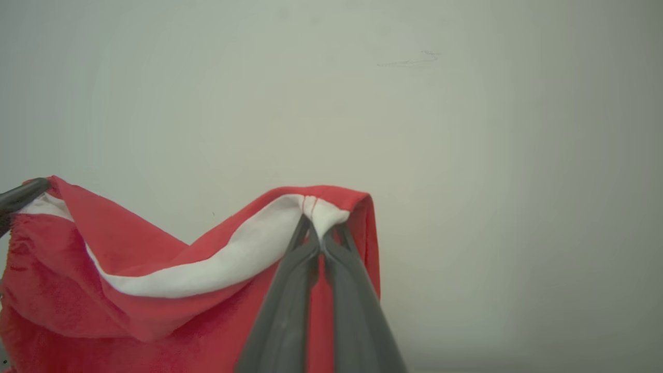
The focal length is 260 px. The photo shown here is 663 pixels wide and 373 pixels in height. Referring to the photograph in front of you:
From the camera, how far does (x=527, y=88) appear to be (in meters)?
0.379

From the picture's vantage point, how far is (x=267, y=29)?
0.433 meters

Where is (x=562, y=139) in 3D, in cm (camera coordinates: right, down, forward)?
(36.6, -10.5, 38.9)

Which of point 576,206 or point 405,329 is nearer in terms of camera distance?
point 576,206

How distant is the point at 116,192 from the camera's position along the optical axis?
0.598m

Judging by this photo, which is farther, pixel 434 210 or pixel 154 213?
pixel 154 213

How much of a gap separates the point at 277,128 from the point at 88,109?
47.4cm

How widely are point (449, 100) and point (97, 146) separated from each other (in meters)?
0.771

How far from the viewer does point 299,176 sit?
1.619ft

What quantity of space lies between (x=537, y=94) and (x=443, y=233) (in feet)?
0.872

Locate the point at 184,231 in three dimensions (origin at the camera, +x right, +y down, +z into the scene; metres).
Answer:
(-0.352, 0.062, 0.588)

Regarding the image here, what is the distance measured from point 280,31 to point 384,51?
181mm

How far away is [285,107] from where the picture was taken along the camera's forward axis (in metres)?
0.463

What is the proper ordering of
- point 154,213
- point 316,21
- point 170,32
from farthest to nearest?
1. point 154,213
2. point 170,32
3. point 316,21

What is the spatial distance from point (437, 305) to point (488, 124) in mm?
359

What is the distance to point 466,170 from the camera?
432 mm

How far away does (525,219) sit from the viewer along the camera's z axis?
435mm

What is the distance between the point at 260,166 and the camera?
19.91 inches

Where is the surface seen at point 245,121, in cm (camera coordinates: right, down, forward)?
(-16.9, -16.3, 48.6)

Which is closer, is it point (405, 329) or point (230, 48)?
point (230, 48)

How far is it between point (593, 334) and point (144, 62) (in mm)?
1052

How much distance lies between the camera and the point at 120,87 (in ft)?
1.716

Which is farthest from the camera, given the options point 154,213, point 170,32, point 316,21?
point 154,213
